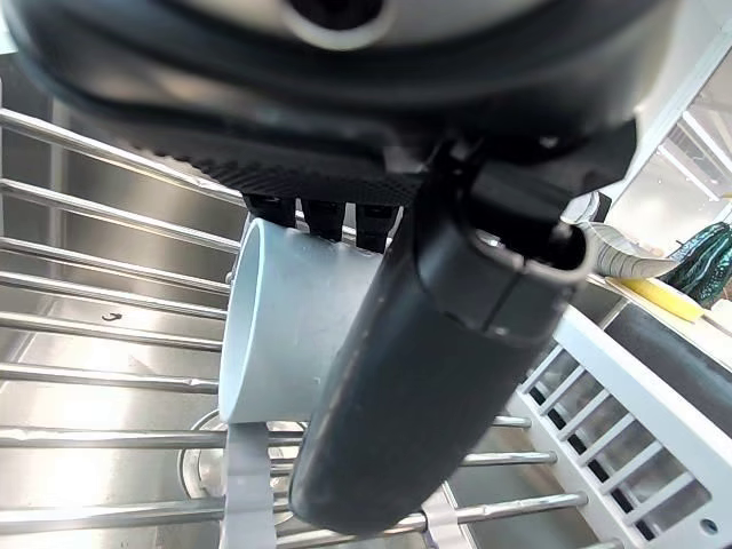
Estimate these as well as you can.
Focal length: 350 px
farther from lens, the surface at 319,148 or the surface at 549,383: The surface at 549,383
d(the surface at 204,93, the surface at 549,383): 28.6 cm
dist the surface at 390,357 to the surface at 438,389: 1.2 cm
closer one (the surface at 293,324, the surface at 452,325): The surface at 452,325
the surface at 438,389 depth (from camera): 7.1 cm
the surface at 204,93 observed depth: 5.2 cm
